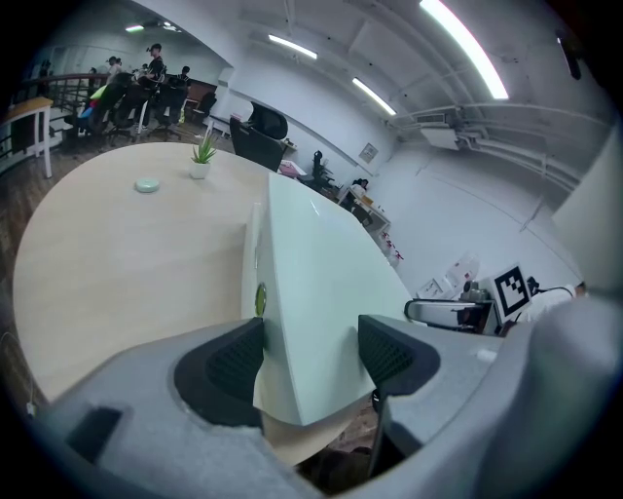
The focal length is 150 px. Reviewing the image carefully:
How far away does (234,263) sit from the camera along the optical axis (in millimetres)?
223

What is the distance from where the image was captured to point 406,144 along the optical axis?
361.9 cm

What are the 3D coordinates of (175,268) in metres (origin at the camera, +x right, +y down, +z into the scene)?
(-0.183, 0.033, 0.157)

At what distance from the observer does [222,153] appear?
0.57 m

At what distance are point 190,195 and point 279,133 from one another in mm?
738

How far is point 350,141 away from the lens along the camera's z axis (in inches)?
156.81

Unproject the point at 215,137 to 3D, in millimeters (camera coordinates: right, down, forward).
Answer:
(-2569, -2878, 3048)

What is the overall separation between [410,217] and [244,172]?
313.8 centimetres

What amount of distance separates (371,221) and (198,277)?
2741 millimetres

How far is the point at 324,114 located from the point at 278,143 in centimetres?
435.6

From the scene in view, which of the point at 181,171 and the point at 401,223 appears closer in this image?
the point at 181,171

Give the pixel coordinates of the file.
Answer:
[312, 284]

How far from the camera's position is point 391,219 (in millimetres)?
3116

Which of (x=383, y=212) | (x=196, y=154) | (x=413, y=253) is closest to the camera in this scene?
(x=196, y=154)

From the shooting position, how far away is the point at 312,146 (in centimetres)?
412.4

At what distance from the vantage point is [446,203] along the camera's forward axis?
202.9 centimetres

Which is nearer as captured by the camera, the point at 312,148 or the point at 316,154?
the point at 316,154

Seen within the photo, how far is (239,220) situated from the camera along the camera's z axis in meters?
0.31
